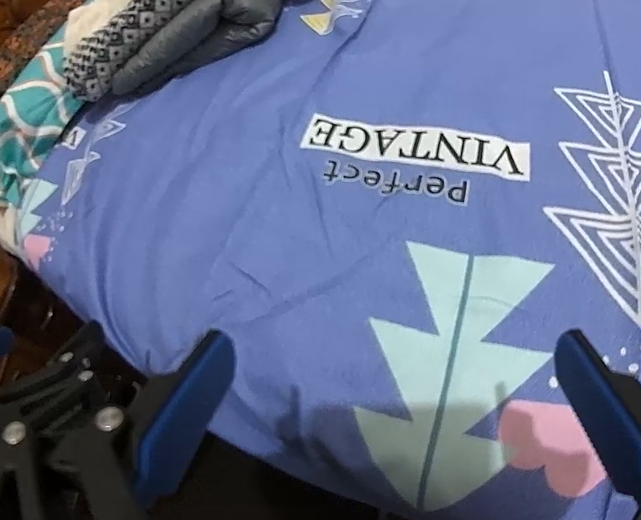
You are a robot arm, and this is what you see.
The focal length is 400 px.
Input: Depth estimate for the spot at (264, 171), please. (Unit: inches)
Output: 11.7
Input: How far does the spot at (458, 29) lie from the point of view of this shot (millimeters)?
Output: 319
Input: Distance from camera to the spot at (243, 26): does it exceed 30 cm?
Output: Yes
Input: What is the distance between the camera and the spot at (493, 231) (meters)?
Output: 0.219
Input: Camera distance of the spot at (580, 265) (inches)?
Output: 7.4
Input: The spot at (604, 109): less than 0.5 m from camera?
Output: Yes
